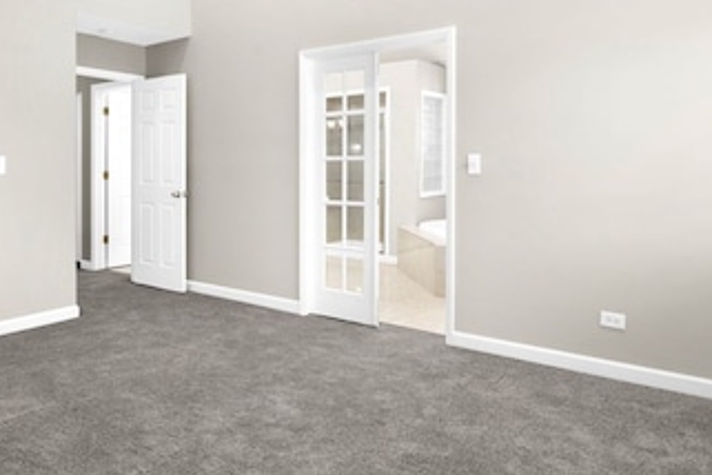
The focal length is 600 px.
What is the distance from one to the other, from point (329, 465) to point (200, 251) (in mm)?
3373

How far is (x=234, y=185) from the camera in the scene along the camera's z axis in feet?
17.4

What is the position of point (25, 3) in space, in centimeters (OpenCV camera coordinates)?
(-251, -178, 426)

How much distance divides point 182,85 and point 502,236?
10.8ft

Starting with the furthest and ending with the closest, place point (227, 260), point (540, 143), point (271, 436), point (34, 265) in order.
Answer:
1. point (227, 260)
2. point (34, 265)
3. point (540, 143)
4. point (271, 436)

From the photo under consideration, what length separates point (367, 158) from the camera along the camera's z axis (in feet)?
15.1

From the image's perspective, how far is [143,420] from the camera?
10.0 feet

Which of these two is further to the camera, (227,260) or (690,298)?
(227,260)

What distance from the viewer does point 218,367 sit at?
3806 millimetres

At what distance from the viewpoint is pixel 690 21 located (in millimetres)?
3145

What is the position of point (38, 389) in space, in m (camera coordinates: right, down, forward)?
(-1.78, 0.83, 3.46)

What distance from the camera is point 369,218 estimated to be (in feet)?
15.2

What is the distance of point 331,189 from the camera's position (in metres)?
4.87

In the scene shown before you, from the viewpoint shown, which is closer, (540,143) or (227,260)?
(540,143)

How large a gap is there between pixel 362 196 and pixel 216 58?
1975 millimetres

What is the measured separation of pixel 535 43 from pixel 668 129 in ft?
3.07

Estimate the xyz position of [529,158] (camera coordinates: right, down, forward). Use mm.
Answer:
(1096, -518, 3782)

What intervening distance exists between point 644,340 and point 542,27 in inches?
76.2

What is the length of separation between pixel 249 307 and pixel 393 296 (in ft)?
4.63

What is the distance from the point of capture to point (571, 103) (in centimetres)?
358

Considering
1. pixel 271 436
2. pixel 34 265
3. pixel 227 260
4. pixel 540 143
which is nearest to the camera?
pixel 271 436

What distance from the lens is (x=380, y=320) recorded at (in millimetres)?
4911

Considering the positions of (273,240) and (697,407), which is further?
(273,240)
